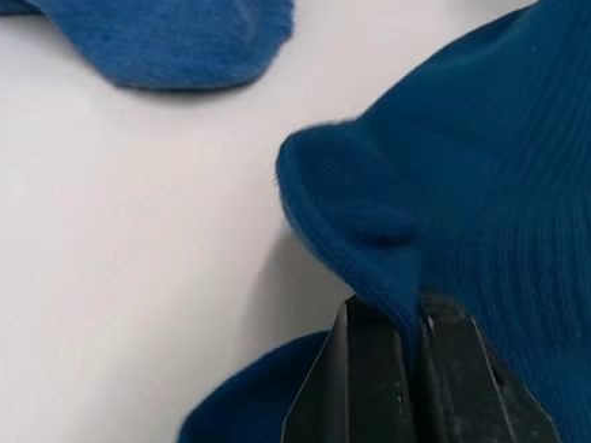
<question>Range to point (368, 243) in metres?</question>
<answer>0.094</answer>
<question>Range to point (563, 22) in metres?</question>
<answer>0.135</answer>
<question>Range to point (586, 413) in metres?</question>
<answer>0.089</answer>
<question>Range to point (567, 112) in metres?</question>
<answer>0.131</answer>
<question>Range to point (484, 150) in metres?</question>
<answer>0.124</answer>
